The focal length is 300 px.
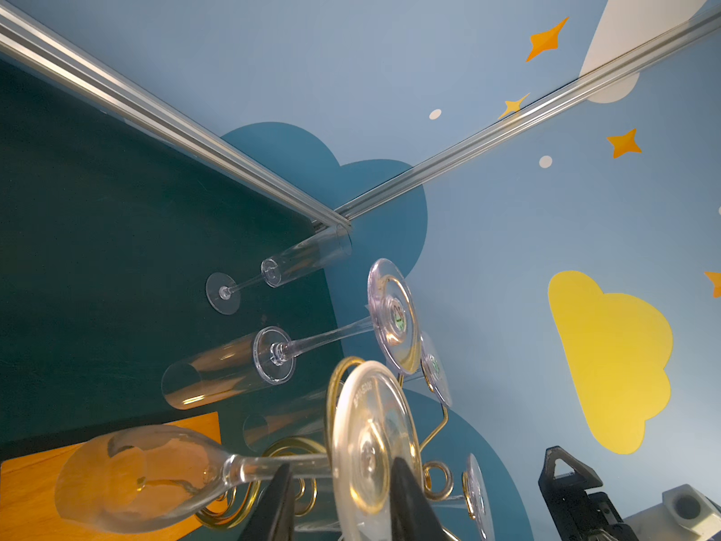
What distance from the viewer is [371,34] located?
0.453 metres

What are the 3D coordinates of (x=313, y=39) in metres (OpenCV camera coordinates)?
(-0.066, -0.286, 0.433)

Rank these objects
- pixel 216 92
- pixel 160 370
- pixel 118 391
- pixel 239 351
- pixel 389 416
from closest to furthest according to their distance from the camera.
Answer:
pixel 389 416, pixel 239 351, pixel 118 391, pixel 160 370, pixel 216 92

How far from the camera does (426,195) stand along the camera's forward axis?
83.2 centimetres

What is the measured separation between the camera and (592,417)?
64.1 centimetres

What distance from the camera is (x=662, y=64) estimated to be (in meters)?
0.666

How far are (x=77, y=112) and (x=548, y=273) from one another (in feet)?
2.838

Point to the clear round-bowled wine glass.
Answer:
(127, 478)

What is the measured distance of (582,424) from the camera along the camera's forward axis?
647 millimetres

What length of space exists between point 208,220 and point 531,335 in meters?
0.714

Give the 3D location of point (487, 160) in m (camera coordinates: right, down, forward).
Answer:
(0.303, -0.240, 0.778)

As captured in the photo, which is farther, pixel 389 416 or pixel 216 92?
pixel 216 92

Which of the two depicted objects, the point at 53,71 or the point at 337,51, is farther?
the point at 337,51

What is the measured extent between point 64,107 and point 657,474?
1123mm

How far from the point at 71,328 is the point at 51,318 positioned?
0.063 feet

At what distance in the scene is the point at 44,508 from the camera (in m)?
0.223

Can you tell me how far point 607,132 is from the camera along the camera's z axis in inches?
27.07

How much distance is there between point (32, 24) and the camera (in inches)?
12.26
